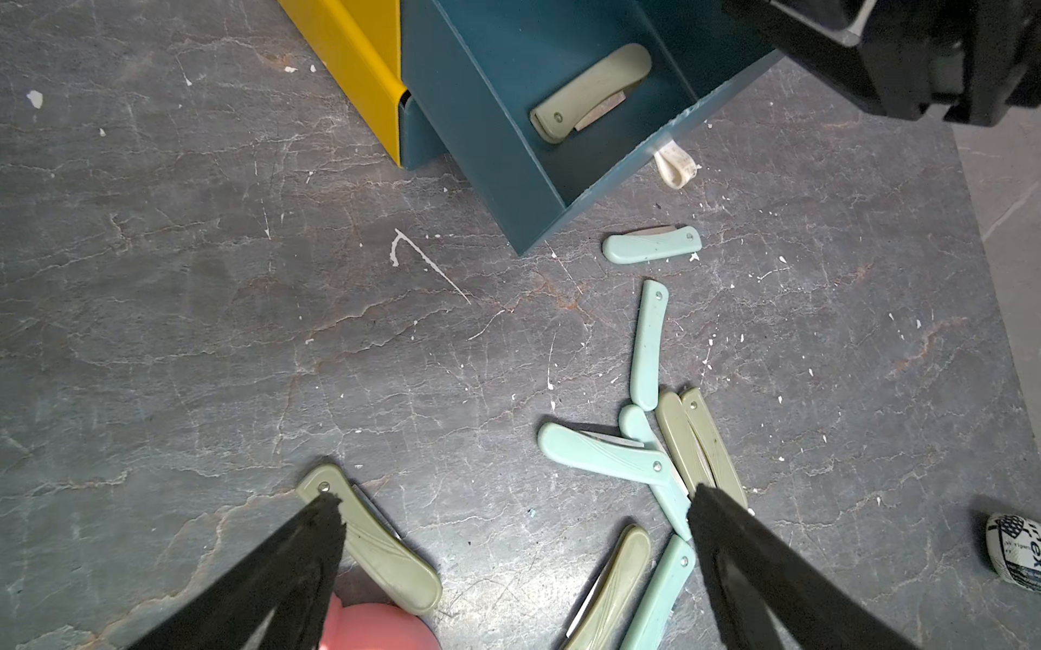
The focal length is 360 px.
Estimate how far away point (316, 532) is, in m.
0.09
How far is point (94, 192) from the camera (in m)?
0.20
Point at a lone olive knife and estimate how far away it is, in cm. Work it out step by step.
Pixel: (383, 551)
Endpoints: (308, 473), (435, 608)
Size in pixels = √((435 - 308)² + (608 - 473)²) = 185 px
Real size ≈ 10.1 cm
Depth = focal length · real size / size in pixels = 360 · 10.1 / 185 = 19.7 cm
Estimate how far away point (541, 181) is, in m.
0.14
